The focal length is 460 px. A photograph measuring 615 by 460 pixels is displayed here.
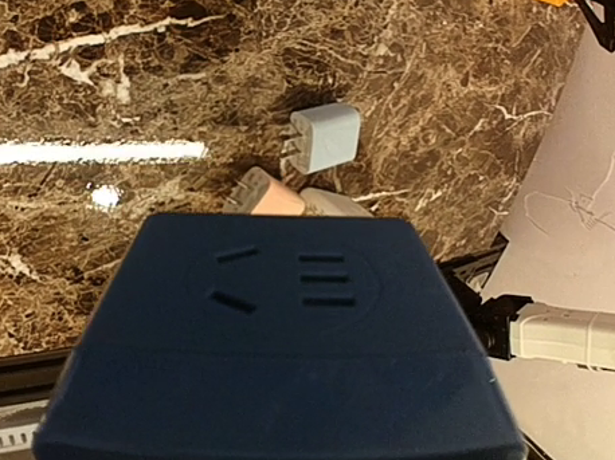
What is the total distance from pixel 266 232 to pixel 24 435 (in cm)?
37.5

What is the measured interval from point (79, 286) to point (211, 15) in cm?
19.1

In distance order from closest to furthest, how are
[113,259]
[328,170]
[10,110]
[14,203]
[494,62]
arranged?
1. [10,110]
2. [14,203]
3. [113,259]
4. [328,170]
5. [494,62]

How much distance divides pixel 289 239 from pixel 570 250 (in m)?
0.74

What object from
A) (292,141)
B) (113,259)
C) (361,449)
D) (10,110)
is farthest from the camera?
(292,141)

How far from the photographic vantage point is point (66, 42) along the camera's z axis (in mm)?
190

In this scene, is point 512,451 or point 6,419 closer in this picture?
point 512,451

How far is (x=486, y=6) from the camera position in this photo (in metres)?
0.38

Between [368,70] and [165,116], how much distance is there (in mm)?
160

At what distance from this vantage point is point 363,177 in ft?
1.31

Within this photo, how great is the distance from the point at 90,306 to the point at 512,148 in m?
0.53

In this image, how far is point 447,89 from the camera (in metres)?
0.41

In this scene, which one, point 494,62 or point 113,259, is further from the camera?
point 494,62

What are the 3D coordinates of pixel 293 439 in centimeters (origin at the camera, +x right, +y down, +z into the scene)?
(-0.1, 2.3, 4.7)

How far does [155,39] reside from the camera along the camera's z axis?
220 mm

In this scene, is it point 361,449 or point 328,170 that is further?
point 328,170

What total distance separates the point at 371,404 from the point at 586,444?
0.88m

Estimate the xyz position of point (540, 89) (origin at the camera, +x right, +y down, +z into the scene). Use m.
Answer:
(0.311, -0.178, 0.537)

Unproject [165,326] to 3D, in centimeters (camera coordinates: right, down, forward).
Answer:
(-1.9, 1.3, 6.0)

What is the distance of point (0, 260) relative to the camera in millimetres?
231

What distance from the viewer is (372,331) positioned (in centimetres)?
6.4

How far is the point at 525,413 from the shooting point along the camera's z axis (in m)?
0.77

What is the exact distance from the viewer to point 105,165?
24.3 centimetres
